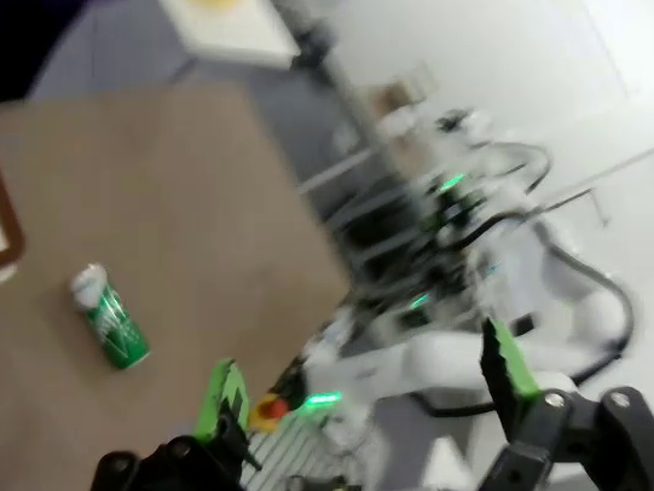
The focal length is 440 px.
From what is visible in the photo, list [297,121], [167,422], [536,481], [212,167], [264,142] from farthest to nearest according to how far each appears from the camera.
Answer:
[297,121] → [264,142] → [212,167] → [167,422] → [536,481]

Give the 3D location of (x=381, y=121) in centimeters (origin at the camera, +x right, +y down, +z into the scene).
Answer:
(32.2, -73.3, 251.4)

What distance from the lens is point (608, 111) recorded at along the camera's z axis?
3.341m

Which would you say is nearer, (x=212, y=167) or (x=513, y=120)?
(x=212, y=167)

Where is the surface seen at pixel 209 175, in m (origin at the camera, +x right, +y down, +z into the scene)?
(-0.225, -0.133, 0.816)

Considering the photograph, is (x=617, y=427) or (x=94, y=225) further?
(x=94, y=225)

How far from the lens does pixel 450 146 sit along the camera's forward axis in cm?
374.2

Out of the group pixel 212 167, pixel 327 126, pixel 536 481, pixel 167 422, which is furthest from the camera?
pixel 327 126

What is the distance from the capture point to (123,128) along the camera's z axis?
0.674 m

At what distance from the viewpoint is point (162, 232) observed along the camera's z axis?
0.671 metres

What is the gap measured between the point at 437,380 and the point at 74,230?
0.675 metres

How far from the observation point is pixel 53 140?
544mm

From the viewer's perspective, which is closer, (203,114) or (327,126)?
(203,114)

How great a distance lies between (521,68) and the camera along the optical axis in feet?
11.656

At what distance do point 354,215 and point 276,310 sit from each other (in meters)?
1.959

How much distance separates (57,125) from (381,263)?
257.7cm

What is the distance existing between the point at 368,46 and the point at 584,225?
2792mm

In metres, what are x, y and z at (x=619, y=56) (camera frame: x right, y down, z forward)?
(2.683, -1.730, 3.126)

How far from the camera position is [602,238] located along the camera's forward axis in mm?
3751

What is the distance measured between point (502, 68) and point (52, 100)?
3.959 meters

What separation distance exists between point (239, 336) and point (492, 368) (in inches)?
25.29

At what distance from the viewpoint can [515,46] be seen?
3510 mm

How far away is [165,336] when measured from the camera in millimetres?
598
